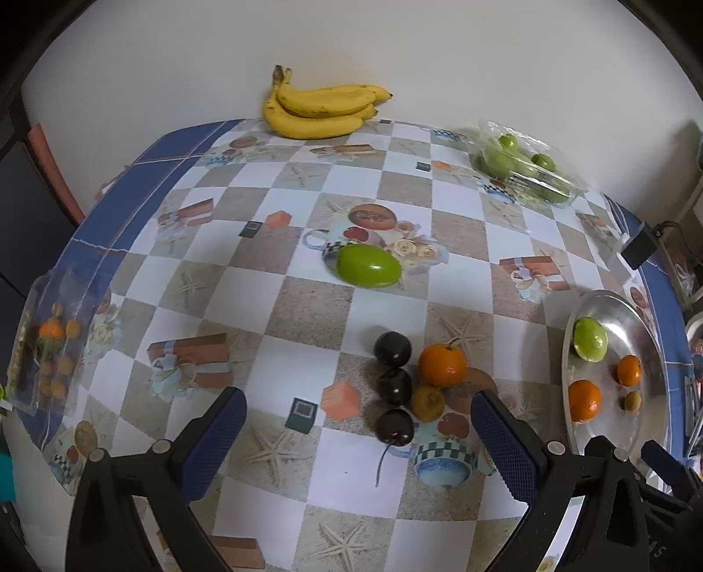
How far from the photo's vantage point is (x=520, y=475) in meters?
0.063

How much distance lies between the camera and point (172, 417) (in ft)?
0.594

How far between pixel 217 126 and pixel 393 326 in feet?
1.862

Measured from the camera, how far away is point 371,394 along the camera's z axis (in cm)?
20.0

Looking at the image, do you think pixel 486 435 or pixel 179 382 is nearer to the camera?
pixel 486 435

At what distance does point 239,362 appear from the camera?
8.19 inches

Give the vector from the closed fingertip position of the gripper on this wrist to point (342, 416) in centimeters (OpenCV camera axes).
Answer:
(-1.0, 4.4, 6.1)

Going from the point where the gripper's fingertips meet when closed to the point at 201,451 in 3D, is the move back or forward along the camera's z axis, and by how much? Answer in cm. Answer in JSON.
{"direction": "back", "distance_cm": 6.3}

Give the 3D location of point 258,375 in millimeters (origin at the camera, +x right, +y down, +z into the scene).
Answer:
(-79, 52, 204)

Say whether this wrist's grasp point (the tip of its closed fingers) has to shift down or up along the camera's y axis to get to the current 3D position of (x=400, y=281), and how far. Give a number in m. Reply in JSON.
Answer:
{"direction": "up", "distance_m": 0.061}

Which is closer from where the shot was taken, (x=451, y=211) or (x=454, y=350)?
(x=454, y=350)

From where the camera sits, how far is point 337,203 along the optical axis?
0.965 ft

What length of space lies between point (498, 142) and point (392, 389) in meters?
0.413

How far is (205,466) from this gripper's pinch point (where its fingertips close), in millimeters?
81

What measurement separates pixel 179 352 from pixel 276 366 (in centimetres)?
9.9

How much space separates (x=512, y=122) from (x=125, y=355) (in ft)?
2.236

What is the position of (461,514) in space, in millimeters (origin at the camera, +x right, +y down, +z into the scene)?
(81, 158, 153)

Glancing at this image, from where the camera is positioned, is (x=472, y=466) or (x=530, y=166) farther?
(x=530, y=166)

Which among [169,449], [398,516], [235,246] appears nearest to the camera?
[169,449]

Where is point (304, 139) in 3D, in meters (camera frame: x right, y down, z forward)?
(-0.086, -0.280, 0.376)

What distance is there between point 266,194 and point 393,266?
19.4 cm

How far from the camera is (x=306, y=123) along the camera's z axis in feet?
1.154

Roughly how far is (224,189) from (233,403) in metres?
0.324

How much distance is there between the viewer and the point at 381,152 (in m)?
0.351

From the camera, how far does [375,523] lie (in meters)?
0.152

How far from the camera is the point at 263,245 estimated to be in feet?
0.870

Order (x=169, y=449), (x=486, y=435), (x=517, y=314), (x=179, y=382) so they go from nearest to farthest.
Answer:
(x=169, y=449), (x=486, y=435), (x=179, y=382), (x=517, y=314)
